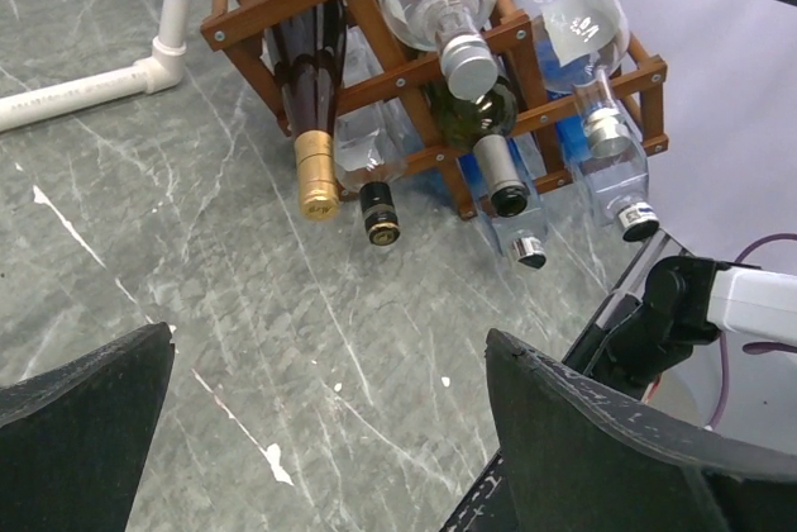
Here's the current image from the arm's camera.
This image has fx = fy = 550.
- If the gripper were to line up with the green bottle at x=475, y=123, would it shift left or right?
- Right.
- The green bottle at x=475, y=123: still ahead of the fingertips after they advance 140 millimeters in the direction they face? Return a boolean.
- True
